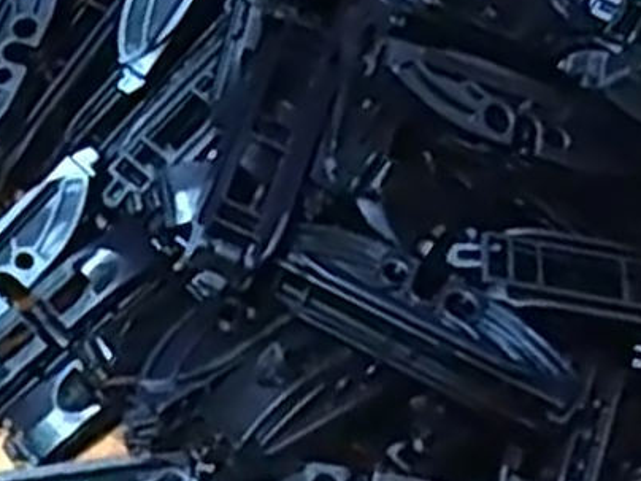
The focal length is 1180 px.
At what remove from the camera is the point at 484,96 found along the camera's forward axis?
286 millimetres

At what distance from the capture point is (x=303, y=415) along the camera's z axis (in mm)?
280

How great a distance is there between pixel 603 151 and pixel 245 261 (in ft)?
0.32

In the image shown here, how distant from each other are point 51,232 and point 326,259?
8.4 centimetres

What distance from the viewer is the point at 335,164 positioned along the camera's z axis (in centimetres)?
28.2

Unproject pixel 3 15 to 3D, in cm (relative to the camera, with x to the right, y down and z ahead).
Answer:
(-8.8, -6.3, 31.8)

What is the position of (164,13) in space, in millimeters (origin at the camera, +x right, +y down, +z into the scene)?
(-43, -63, 324)

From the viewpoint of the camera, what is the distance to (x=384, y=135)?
0.953ft

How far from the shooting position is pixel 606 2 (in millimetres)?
298

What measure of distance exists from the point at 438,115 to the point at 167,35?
0.08 meters

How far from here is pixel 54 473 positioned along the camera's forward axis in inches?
11.61

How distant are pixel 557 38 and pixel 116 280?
4.90 inches

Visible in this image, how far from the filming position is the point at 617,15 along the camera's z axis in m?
0.30

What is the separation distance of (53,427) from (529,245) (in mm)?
128

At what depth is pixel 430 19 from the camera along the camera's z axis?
288mm

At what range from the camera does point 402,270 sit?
275mm

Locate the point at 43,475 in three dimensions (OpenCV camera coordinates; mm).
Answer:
(-70, 60, 294)
